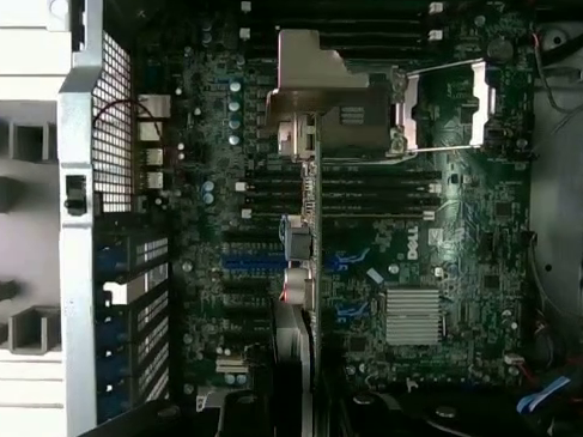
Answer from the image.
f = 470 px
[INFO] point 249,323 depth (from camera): 37.8 centimeters
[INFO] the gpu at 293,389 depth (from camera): 13.4 centimeters
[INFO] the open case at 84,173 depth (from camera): 22.4 centimeters
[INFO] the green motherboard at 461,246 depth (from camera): 38.1 centimeters
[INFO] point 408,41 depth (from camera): 37.1 centimeters
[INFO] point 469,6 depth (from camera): 36.6 centimeters
